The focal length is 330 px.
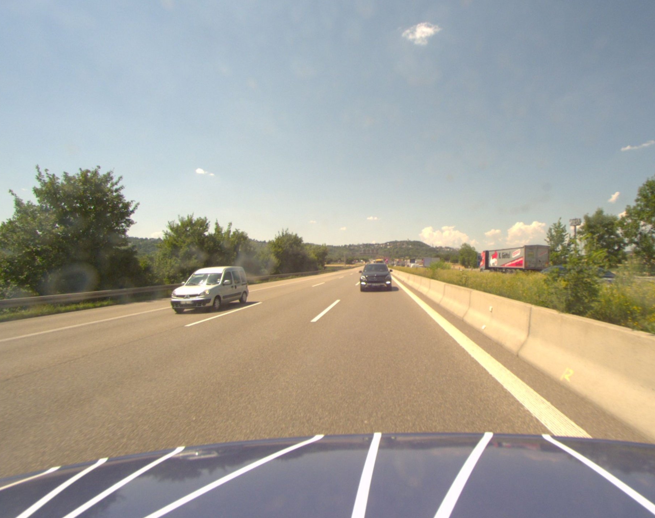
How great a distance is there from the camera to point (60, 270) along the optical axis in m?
19.3

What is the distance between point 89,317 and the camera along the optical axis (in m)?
14.7

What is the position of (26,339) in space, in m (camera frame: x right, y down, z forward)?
(-8.01, 2.21, 10.28)

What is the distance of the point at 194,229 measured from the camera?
32597 mm

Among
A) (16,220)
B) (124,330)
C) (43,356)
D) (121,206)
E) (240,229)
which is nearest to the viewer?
(43,356)

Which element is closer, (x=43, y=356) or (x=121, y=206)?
(x=43, y=356)

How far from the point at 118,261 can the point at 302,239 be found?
49066 mm

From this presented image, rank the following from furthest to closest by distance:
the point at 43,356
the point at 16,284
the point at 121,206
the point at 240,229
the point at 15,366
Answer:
the point at 240,229
the point at 121,206
the point at 16,284
the point at 43,356
the point at 15,366

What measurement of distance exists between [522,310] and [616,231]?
127 feet

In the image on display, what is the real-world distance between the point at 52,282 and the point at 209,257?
14986 mm

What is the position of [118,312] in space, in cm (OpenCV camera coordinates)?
(-900, 239, 1605)

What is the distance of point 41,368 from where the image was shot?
691cm

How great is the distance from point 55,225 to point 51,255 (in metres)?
2.02

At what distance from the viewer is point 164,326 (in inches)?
441

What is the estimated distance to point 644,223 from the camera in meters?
28.0

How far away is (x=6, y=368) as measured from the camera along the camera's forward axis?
23.5 feet

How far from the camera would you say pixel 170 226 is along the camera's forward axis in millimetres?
32316

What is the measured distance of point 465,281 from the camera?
11324mm

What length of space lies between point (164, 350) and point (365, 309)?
6.79 m

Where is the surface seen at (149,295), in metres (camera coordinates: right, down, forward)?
(-11.87, 2.59, 24.65)

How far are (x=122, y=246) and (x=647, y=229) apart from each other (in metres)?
43.3

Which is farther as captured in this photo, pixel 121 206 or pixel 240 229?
pixel 240 229

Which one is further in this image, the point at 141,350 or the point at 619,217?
the point at 619,217
